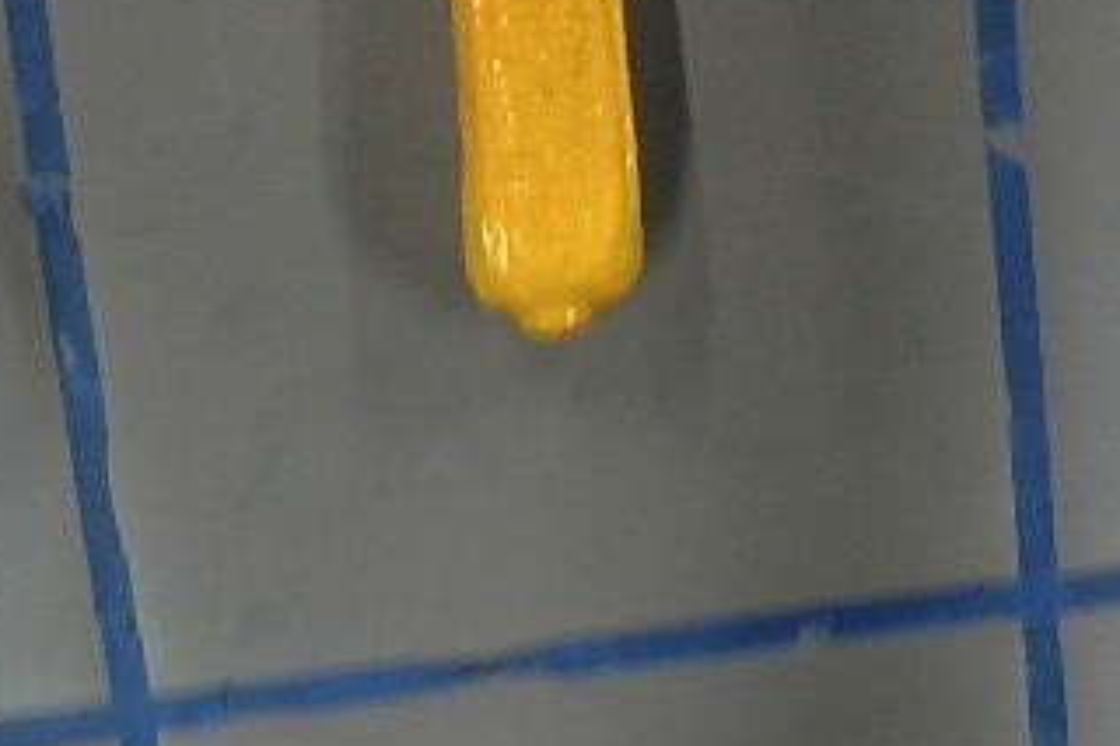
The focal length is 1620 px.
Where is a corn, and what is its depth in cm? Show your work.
Location: (551, 155)
Endpoints: (458, 49), (626, 38)
Size in the image = √((626 − 458)² + (49 − 38)²) = 168 px
Actual size ≈ 3.7 cm
Depth = focal length × actual size / size in the image = 1620 × 3.7 / 168 = 35.7 cm
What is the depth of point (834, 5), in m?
0.397
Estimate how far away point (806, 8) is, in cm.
39.7
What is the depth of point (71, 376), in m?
0.400
